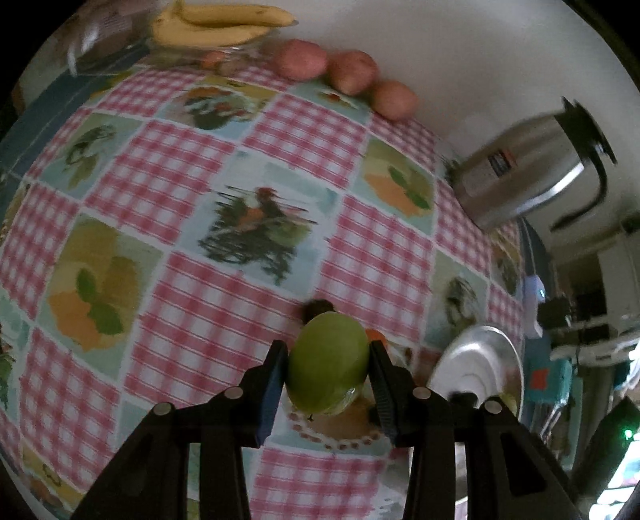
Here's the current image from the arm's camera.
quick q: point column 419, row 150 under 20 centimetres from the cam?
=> no
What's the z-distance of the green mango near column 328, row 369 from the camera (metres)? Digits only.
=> 0.098
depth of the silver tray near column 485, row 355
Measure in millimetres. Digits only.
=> 266
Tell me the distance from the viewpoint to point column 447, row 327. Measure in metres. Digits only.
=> 0.253
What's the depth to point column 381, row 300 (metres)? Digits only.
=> 0.228
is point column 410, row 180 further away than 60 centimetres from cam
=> no
